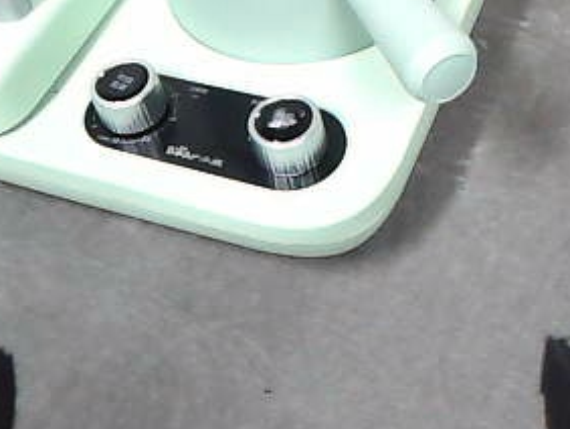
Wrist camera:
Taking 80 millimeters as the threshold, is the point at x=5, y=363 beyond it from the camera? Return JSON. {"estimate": true}
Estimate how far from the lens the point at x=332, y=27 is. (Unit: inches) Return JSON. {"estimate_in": 16.7}
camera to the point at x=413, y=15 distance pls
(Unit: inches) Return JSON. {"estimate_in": 14.1}
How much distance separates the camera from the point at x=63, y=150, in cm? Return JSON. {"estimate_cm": 43.8}
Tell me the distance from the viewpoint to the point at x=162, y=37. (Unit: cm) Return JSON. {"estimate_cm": 47.3}
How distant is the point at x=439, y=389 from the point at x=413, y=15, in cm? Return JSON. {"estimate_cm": 15.8}
